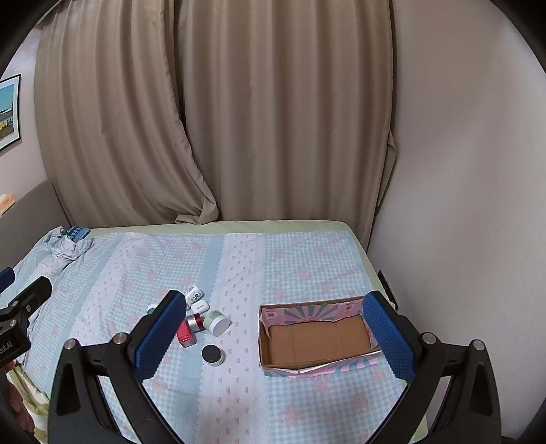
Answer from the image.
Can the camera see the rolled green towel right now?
nope

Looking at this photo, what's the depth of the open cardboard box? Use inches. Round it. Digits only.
21

